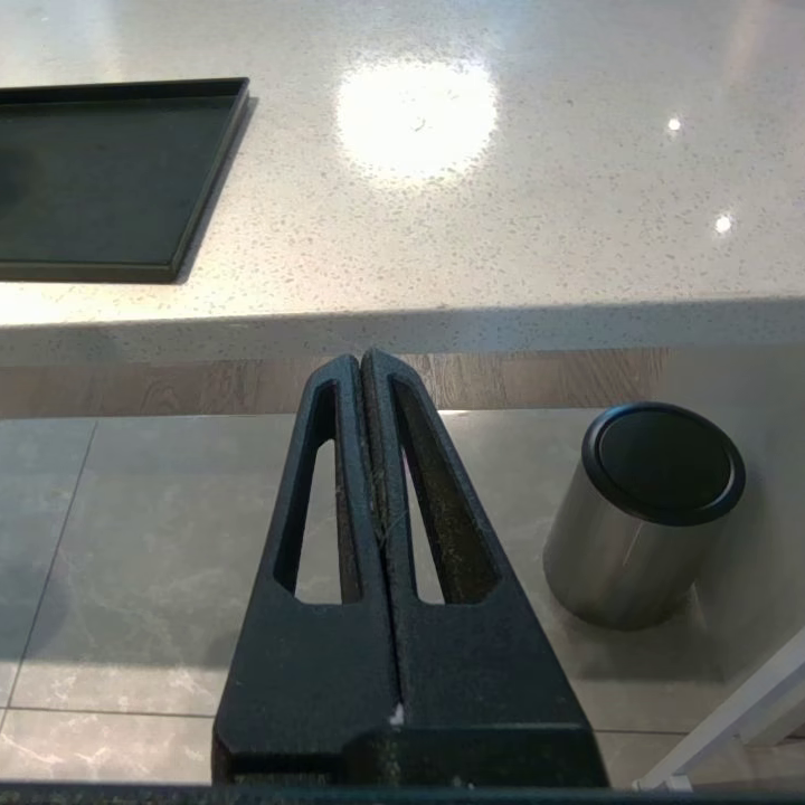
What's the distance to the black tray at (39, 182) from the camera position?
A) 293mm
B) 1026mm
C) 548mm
C)

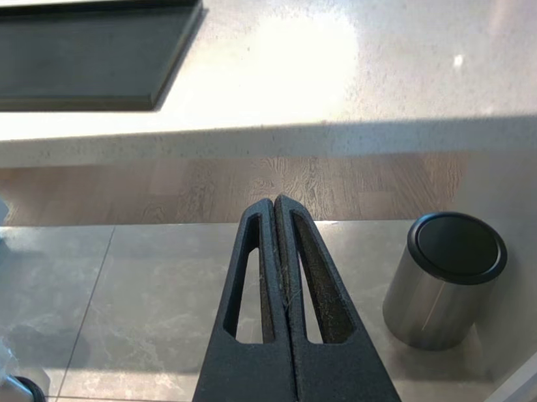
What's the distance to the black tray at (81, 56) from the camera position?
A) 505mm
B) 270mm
A)

